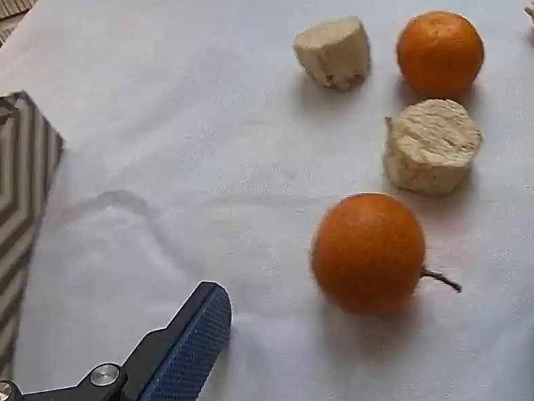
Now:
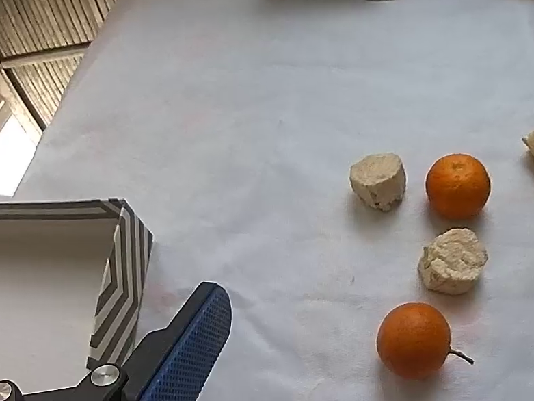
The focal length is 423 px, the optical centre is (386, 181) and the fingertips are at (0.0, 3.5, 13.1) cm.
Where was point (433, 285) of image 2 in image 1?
[403, 179]
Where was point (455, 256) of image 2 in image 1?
[433, 134]
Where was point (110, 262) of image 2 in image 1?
out of view
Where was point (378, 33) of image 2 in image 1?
out of view
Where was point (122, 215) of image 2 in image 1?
[19, 107]
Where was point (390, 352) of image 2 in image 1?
[329, 268]
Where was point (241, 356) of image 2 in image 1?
[136, 280]
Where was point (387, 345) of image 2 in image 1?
[324, 256]
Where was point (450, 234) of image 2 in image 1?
[426, 105]
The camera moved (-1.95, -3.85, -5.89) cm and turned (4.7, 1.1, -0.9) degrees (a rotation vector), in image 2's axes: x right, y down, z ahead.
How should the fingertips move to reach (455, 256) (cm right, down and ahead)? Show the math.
Match in image 1: (433, 134)
Lens distortion: small
With the camera's turn undone = (433, 134) rotated by (-4.7, -1.1, 0.9) degrees = (425, 170)
Shift in y = 170 − 256 = -86 px
Pixels from centre = 170 − 181 = -11 px
Depth = (focal length × move down − pixels from centre × move ahead) / shift = (423 × (-3.85) − (-11) × (-5.89)) / (-86) = (-1628.55 − 64.79) / (-86) = -1693.34 / (-86) = 19.7 cm
Right of the camera = (x − centre x) × depth / focal length = (455 − 386) × 19.7 / 423 = 3.2 cm
Down from the camera = (y − centre y) × depth / focal length = (256 − 181) × 19.7 / 423 = 3.5 cm
Offset = (right, down, depth) − fingertips = (3.2, 3.5, 19.7) − (0.0, 3.5, 13.1) = (3.2, 0.0, 6.6) cm
Between the fingers? no
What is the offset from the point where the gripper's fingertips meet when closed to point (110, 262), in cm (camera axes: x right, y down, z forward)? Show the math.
Match in image 1: out of view, so can't triangulate
Estimated depth ≈ 15.9 cm
Right of the camera ≈ -12.5 cm
Down from the camera ≈ 3.7 cm
Offset = (right, down, depth) − fingertips = (-12.5, 3.7, 15.9) − (0.0, 3.5, 13.1) = (-12.5, 0.2, 2.8) cm
Between the fingers? no
